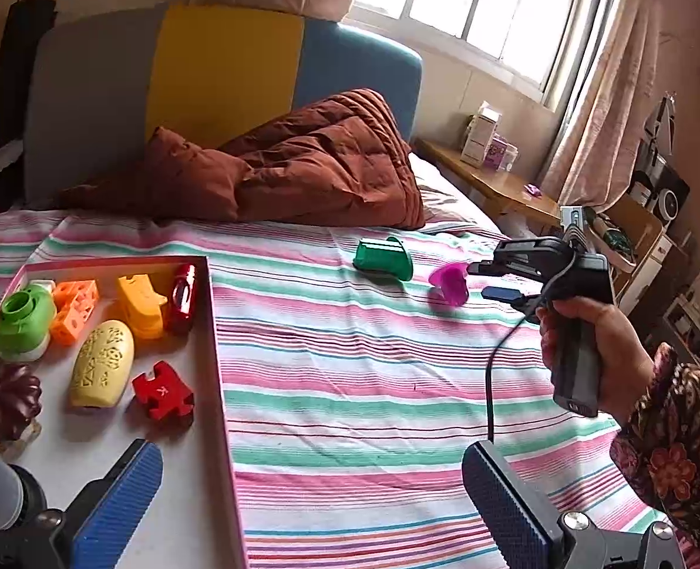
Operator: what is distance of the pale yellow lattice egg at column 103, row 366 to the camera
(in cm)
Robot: 18.6 cm
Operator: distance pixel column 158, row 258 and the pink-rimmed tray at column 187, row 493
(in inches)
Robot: 8.1 in
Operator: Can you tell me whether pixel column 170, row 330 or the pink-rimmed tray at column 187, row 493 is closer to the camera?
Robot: the pink-rimmed tray at column 187, row 493
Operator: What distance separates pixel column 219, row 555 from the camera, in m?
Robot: 0.142 m
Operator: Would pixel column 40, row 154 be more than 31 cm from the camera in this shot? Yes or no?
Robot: yes
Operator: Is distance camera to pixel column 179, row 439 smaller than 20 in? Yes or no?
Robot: yes
